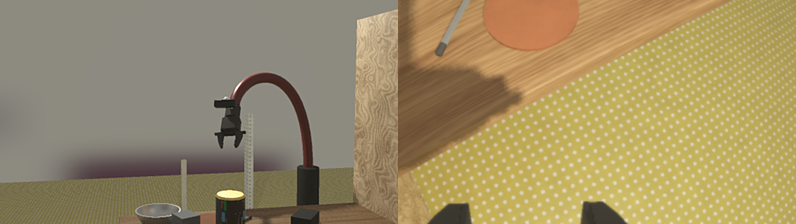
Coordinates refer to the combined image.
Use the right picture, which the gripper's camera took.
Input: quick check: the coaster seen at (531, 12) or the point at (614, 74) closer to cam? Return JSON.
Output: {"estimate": "coaster seen at (531, 12)"}
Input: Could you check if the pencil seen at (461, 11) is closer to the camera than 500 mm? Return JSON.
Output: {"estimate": true}
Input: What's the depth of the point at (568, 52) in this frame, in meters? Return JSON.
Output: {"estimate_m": 0.328}
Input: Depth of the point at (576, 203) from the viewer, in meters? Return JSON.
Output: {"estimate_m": 1.137}
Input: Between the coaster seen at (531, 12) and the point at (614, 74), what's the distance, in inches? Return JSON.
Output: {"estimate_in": 39.2}
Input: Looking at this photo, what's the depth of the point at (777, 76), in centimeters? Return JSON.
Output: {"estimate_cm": 142.0}
